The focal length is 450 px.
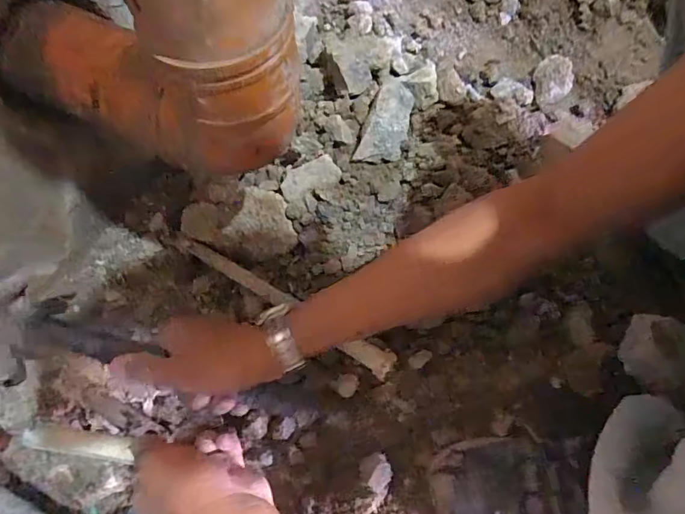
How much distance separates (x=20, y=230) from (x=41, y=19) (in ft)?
0.603

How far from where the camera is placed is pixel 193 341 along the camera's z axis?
1.263 ft

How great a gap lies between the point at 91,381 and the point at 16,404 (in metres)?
0.070

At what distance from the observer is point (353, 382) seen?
49.4 cm

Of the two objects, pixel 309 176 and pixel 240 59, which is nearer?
pixel 240 59

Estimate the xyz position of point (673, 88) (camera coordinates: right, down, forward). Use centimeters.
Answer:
(20.7, -10.5, 28.3)

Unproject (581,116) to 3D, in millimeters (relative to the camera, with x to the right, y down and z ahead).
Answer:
(331, -195, 628)

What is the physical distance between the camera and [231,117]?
27.6 centimetres

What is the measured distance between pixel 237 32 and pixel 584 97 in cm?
57.2

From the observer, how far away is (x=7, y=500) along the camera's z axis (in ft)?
1.180

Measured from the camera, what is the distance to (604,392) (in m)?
0.478

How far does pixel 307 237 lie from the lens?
0.508 meters

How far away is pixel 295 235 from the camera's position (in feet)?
1.667

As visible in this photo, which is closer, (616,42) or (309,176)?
(309,176)

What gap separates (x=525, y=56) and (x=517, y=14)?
0.066 m

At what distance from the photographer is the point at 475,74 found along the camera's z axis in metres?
0.623

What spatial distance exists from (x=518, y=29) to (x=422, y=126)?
0.233m

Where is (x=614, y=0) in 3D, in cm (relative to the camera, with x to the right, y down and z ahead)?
(39.4, -37.1, 65.6)

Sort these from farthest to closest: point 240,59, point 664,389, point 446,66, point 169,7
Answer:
1. point 446,66
2. point 664,389
3. point 240,59
4. point 169,7

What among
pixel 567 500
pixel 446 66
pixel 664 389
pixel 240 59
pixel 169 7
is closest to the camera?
pixel 169 7

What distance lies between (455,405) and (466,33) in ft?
1.690

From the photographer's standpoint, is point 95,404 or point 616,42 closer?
point 95,404

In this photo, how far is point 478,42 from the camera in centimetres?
65.2
